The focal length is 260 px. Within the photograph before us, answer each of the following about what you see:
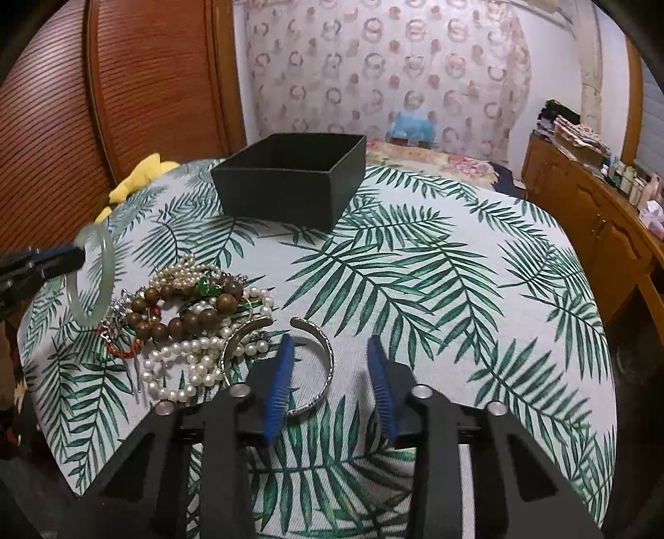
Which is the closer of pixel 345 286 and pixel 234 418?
pixel 234 418

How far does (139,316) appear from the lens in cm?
14.4

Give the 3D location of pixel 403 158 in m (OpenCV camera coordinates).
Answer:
(0.360, -0.600, 1.128)

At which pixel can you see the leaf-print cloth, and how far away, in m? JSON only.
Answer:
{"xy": [457, 290], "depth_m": 0.171}

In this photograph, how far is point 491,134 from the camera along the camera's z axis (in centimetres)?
143.8

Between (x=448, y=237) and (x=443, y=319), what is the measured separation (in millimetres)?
93

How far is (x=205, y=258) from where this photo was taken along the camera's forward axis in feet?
0.690

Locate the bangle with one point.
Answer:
(93,286)

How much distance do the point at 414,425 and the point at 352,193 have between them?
0.234m

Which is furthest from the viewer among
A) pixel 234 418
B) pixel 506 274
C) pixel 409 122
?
pixel 409 122

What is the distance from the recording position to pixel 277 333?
15.5cm

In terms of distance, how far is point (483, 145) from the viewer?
1526 millimetres

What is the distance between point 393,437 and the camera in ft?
0.212

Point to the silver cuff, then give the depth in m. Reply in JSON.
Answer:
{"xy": [307, 365], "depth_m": 0.140}

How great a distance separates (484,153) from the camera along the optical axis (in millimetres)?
1559

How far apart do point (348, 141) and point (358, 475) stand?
12.24 inches

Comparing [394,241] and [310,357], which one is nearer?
[310,357]

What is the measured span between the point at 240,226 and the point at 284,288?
3.97 inches

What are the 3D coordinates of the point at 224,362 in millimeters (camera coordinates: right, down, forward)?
(-61, 48, 132)

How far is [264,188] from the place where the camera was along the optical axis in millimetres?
213
